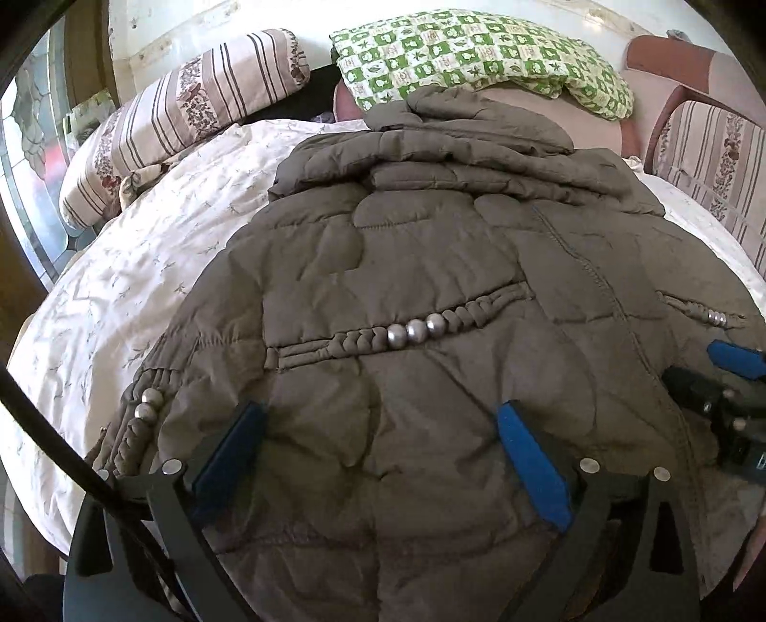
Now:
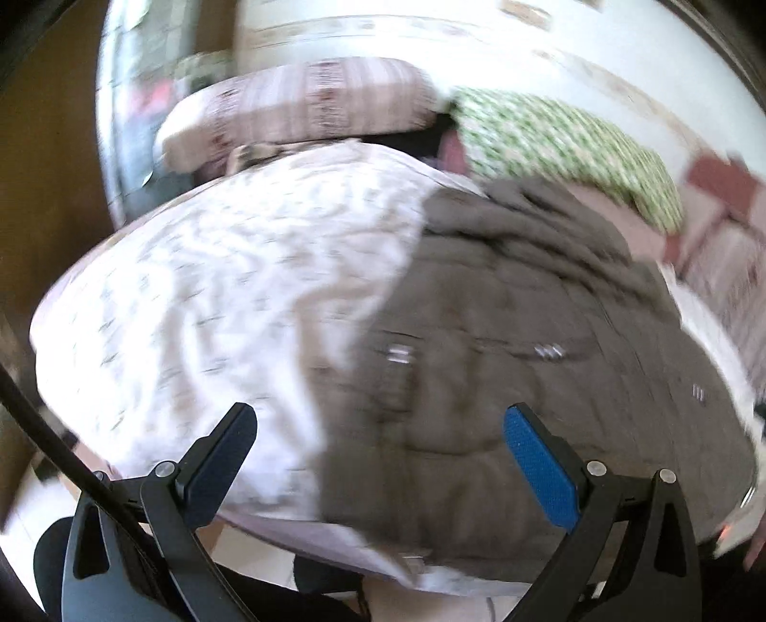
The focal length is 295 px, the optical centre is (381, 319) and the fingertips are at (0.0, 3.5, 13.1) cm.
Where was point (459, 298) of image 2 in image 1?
[267, 279]
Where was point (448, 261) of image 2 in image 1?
[269, 227]
